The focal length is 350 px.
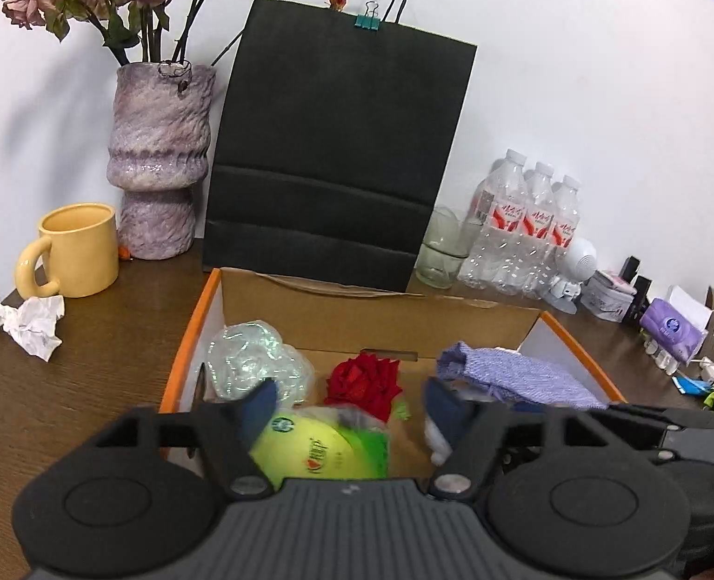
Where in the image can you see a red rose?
(368, 387)

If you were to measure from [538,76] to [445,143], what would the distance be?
26.9cm

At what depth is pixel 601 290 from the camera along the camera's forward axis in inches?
22.82

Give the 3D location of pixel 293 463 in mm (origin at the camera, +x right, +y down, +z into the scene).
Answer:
(-28, 76, 138)

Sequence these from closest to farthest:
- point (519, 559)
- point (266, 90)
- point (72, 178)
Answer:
point (519, 559) → point (266, 90) → point (72, 178)

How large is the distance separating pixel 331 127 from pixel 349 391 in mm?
268

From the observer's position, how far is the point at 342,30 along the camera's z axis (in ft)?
0.970

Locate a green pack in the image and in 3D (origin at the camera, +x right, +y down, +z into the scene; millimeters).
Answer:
[335,452], at (-10, 76, 151)

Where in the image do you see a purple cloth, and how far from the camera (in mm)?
[517, 373], 224 mm

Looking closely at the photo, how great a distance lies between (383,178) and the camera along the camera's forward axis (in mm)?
371

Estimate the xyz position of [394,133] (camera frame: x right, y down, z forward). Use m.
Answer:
(0.040, -0.169, 0.349)

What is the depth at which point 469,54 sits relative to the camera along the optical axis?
0.990 ft

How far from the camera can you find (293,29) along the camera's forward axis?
0.940 feet

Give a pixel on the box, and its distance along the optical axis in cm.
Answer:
[191, 331], 18.7 cm

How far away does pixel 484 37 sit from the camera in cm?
38.7

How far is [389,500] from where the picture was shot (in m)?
0.055

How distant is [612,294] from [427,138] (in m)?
0.511

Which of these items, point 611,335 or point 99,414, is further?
point 611,335

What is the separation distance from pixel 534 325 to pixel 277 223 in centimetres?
30.8

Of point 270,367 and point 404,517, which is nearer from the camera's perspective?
point 404,517

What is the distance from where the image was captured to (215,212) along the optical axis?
362mm
